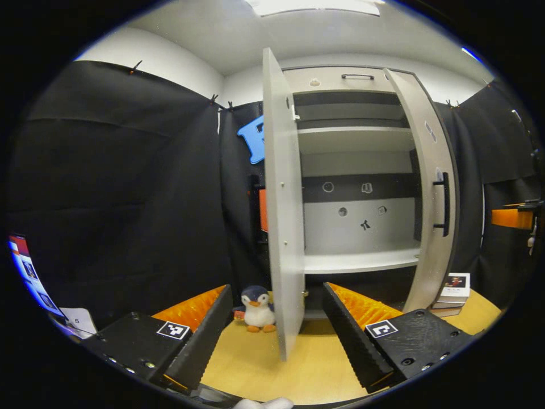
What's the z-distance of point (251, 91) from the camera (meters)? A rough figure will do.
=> 1.59
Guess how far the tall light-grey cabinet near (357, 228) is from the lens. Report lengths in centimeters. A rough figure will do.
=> 69
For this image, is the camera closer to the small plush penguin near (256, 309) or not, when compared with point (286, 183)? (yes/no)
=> No.
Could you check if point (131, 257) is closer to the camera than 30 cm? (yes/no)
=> No.
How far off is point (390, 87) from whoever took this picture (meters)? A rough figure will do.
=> 0.38
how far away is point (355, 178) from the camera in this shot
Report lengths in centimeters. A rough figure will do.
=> 69
